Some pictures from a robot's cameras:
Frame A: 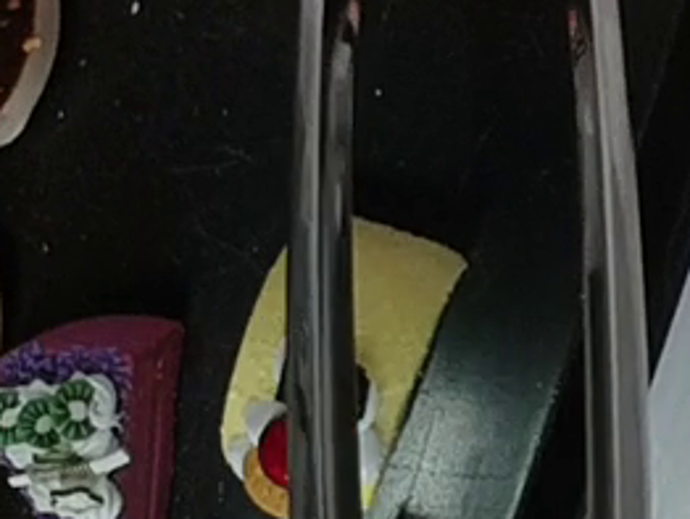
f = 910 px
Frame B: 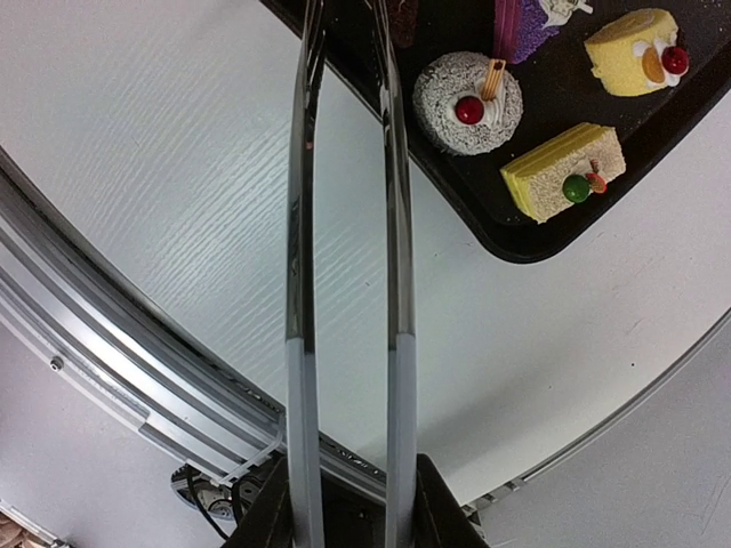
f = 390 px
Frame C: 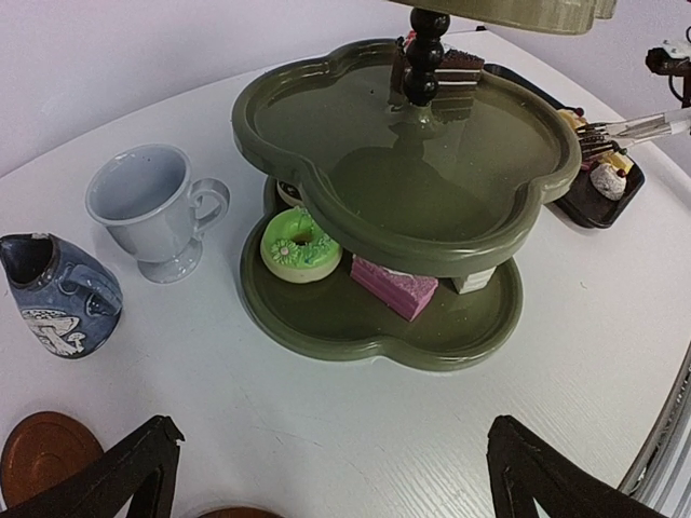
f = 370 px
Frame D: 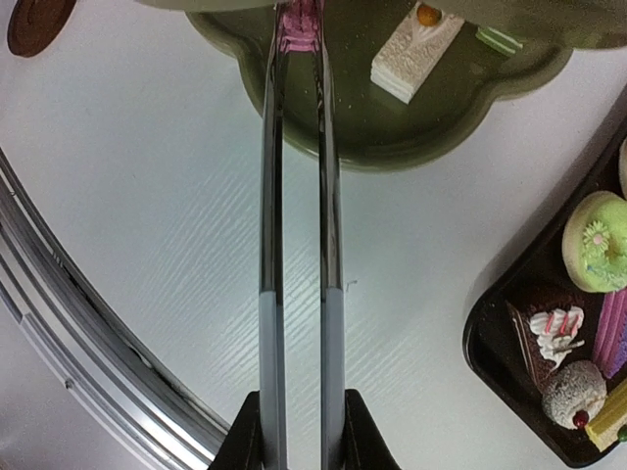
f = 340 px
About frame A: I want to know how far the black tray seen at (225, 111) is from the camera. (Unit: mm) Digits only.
215

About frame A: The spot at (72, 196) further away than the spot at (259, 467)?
yes

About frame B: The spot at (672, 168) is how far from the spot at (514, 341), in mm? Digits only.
175

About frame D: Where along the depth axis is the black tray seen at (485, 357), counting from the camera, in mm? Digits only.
194

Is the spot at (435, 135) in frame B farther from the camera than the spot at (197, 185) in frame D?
no

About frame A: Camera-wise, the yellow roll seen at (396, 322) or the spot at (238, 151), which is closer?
yellow roll seen at (396, 322)

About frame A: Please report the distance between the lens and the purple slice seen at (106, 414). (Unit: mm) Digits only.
193

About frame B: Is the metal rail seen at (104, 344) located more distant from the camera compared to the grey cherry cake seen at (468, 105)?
yes

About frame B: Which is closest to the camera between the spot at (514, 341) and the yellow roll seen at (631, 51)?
yellow roll seen at (631, 51)

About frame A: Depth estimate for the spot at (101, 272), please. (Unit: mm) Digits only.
228

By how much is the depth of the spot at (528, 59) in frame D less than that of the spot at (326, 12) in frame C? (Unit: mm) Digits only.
378

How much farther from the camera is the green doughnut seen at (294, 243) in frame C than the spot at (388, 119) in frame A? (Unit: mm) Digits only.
82

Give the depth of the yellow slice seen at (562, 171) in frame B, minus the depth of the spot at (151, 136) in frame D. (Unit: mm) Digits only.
-42

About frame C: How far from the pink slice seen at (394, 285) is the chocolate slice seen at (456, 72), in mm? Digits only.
173

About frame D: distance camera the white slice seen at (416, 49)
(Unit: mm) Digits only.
152

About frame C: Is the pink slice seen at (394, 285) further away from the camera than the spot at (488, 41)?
no

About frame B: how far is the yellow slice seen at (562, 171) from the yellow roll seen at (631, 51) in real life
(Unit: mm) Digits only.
77

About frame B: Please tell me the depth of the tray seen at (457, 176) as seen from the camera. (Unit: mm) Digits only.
206

